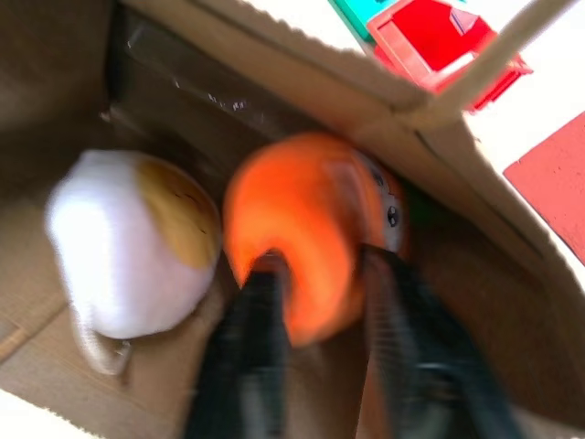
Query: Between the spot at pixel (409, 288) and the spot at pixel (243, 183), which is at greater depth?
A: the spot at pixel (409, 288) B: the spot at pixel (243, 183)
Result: B: the spot at pixel (243, 183)
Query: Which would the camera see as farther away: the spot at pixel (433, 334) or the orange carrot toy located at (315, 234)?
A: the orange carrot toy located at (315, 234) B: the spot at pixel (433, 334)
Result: A: the orange carrot toy located at (315, 234)
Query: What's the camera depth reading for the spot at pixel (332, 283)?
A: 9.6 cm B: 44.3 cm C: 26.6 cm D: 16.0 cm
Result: A: 9.6 cm
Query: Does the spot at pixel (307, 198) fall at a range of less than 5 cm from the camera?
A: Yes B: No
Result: B: No
